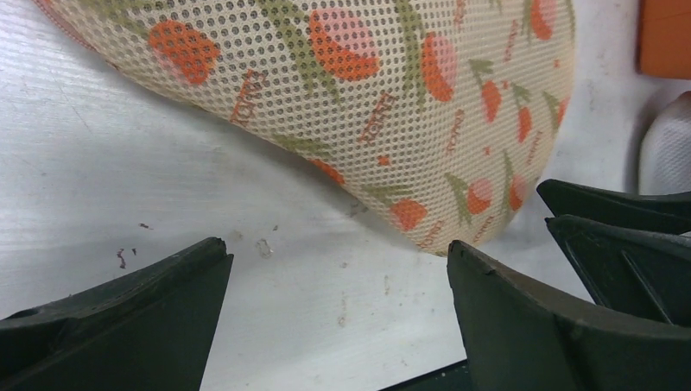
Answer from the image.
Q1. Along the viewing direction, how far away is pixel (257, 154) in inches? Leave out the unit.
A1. 7.1

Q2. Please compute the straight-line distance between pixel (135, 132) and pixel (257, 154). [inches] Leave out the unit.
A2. 2.1

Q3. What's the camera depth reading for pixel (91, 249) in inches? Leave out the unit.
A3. 5.9

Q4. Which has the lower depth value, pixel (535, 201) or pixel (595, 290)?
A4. pixel (595, 290)

